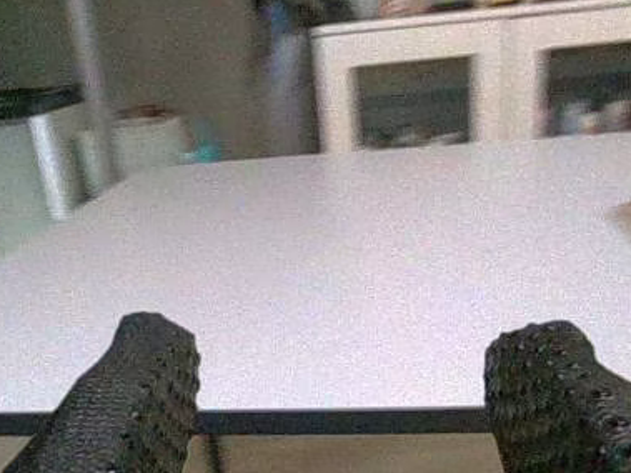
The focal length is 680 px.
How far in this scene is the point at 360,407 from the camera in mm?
339

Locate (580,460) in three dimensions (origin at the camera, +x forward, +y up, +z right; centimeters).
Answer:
(7.4, -2.5, 3.0)

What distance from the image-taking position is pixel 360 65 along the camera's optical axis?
4.103 ft

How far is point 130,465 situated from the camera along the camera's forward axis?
0.067 m

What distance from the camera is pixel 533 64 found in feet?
4.100

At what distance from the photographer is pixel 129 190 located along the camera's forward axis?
33.62 inches

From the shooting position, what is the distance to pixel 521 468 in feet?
0.298

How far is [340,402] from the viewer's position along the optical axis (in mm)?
347

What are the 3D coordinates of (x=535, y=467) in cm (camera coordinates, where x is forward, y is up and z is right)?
(8.7, -3.0, 2.9)

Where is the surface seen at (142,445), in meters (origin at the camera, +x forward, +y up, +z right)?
(0.072, -0.023, -0.019)

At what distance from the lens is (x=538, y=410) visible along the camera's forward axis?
0.088 metres

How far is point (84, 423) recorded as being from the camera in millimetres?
70
